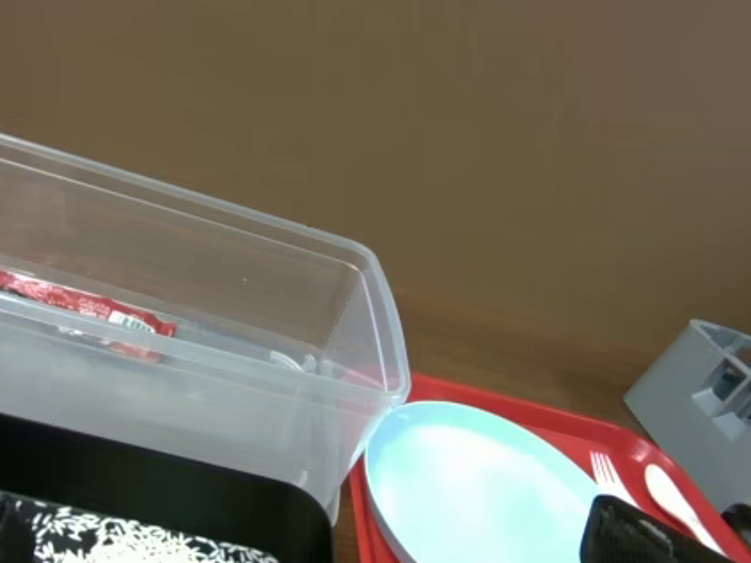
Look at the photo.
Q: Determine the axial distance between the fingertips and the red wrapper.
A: 30.3cm
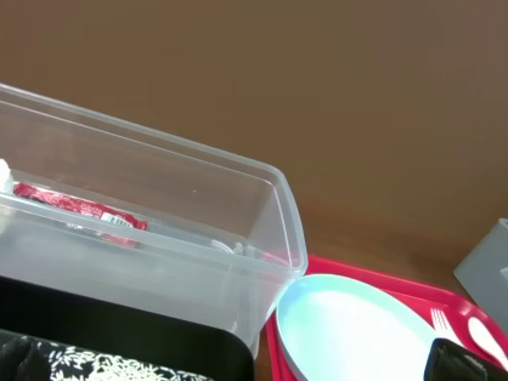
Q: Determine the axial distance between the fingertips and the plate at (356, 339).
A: 21.7cm
